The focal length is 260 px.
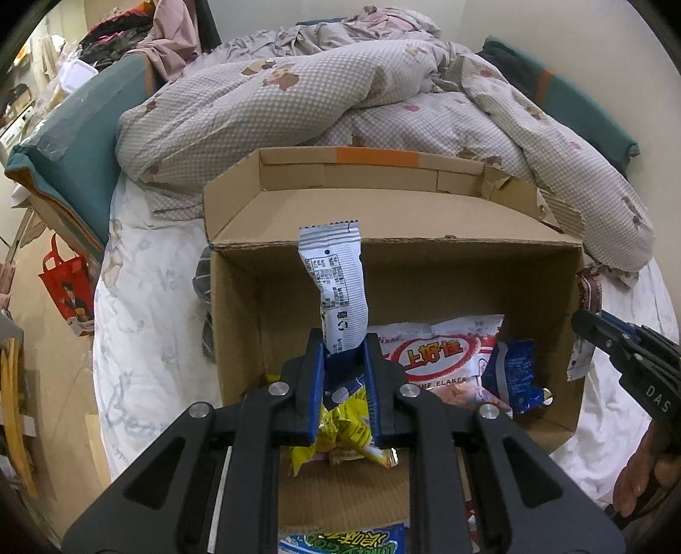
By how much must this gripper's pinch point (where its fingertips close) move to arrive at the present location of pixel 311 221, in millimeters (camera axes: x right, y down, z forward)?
(-18, -66, 25)

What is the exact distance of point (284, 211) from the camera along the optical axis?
0.182m

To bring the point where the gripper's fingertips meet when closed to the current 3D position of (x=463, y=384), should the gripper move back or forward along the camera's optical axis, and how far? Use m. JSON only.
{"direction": "forward", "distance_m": 0.022}

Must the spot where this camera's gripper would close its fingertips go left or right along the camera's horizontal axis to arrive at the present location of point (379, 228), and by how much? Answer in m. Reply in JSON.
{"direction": "right", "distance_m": 0.020}

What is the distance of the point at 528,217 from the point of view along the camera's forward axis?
21.8 cm

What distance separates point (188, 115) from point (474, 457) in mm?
432

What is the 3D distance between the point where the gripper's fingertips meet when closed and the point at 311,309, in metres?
0.094

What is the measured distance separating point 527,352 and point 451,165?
235 millimetres

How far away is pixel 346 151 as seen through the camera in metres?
0.269

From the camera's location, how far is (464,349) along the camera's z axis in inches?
6.64

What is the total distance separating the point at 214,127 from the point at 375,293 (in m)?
0.268

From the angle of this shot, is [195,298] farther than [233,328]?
Yes

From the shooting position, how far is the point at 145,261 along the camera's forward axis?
281mm

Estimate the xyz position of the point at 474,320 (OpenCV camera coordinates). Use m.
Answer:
(0.105, 0.037, 0.187)

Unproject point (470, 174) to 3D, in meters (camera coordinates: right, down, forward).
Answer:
(0.168, -0.129, 0.298)

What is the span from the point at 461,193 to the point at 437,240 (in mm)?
219

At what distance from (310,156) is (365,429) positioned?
262 mm

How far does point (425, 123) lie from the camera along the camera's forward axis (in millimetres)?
357

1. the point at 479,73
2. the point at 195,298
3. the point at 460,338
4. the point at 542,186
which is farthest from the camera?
the point at 479,73

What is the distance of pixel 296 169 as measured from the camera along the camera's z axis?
10.55 inches

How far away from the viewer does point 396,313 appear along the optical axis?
23.0 centimetres

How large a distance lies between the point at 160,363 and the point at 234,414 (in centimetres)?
23.1

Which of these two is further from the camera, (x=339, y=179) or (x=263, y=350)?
(x=339, y=179)

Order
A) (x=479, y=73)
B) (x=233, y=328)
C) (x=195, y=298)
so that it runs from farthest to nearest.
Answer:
1. (x=479, y=73)
2. (x=195, y=298)
3. (x=233, y=328)

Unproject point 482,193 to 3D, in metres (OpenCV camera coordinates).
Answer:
(0.188, -0.108, 0.305)

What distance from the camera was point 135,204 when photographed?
1.022 ft
